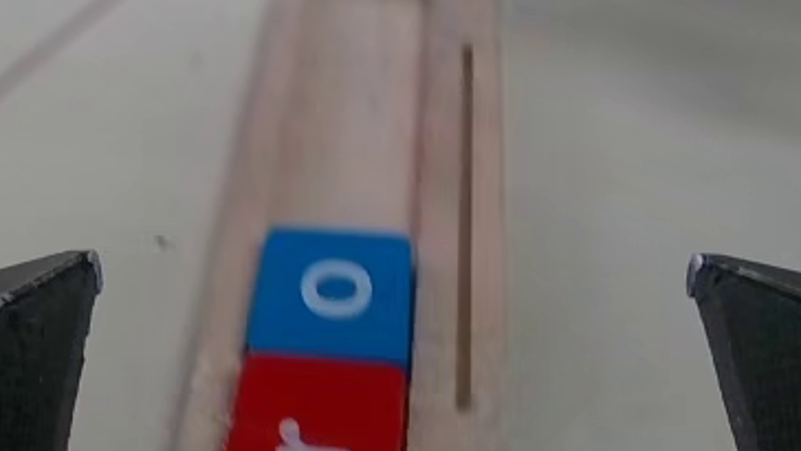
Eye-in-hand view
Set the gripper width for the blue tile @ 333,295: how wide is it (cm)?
approximately 3 centimetres
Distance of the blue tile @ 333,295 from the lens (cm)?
approximately 16 centimetres
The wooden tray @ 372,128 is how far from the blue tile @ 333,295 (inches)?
approximately 2 inches
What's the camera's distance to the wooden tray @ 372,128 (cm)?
approximately 20 centimetres
